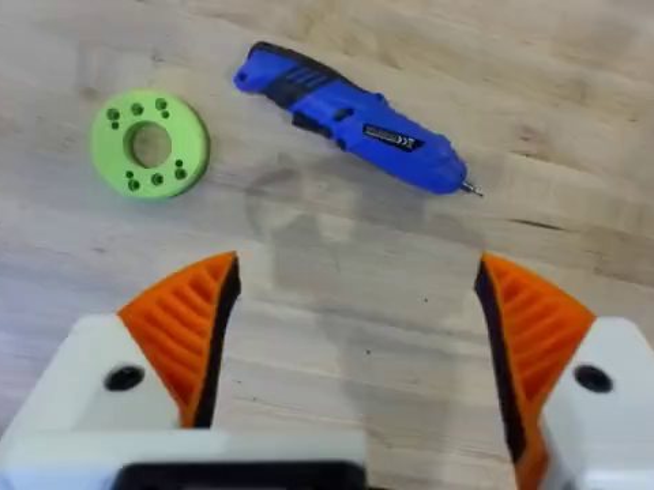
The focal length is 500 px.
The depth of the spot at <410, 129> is 39.9 cm.
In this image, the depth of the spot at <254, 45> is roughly 39.8 cm.
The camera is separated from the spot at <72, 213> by 43.0 cm.
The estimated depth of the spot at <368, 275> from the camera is 45.5 cm.
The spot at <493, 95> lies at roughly 44.1 cm from the camera.
